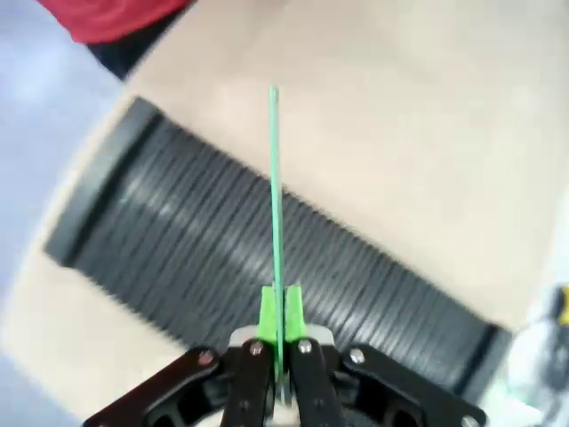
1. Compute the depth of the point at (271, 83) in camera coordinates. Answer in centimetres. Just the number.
32.9
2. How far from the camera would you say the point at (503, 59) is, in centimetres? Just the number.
36.7
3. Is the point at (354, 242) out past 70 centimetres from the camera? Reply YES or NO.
NO
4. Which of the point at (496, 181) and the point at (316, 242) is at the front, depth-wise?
point at (316, 242)
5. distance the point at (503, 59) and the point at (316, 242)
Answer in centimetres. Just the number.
41.1
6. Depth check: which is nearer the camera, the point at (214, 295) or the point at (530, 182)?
point at (214, 295)
